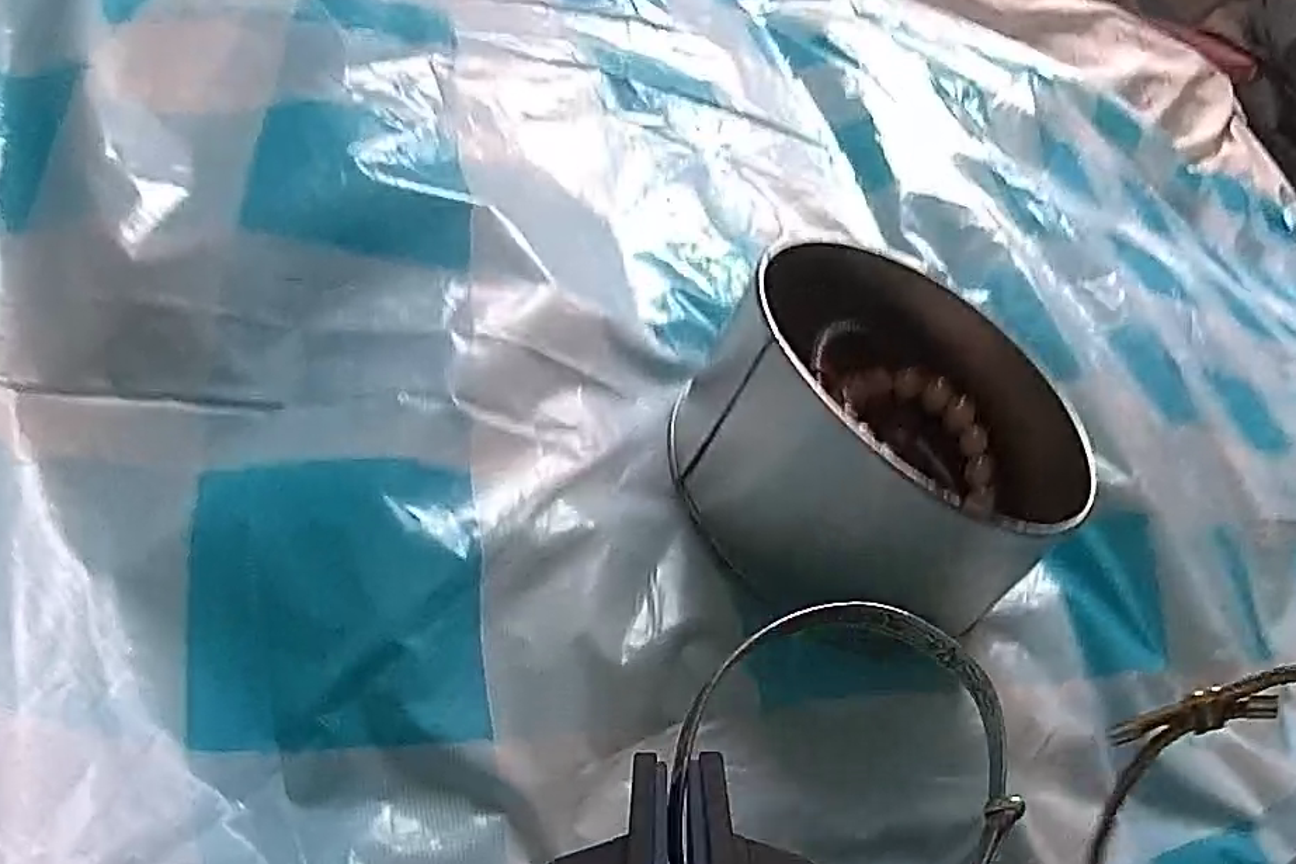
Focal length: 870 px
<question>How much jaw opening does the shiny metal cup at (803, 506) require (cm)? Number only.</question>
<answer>8.4</answer>
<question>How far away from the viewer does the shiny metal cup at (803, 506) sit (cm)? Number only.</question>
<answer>17.7</answer>
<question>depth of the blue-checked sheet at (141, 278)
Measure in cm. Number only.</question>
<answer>15.0</answer>
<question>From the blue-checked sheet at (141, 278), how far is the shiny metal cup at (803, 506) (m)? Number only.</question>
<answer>0.148</answer>
